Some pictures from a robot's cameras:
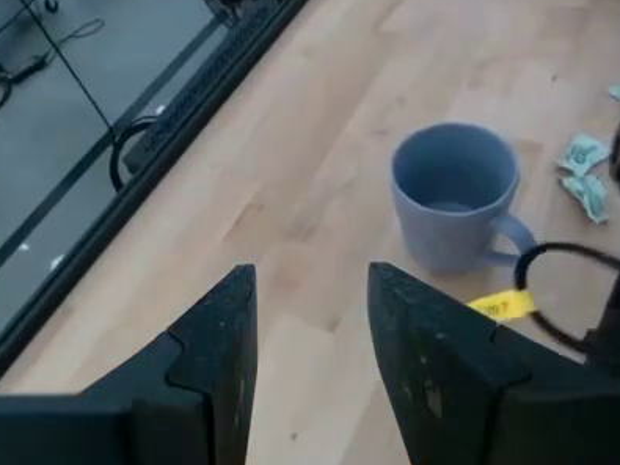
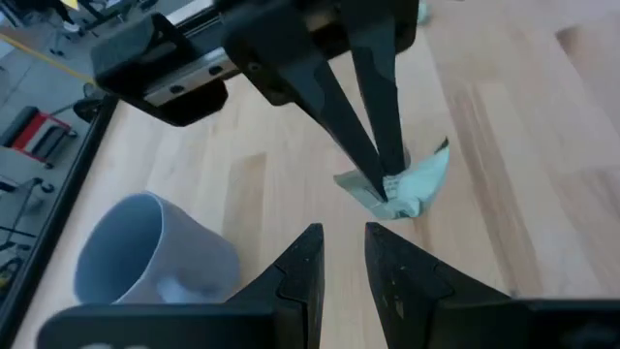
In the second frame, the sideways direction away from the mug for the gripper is right.
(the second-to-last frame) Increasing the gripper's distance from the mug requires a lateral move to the left.
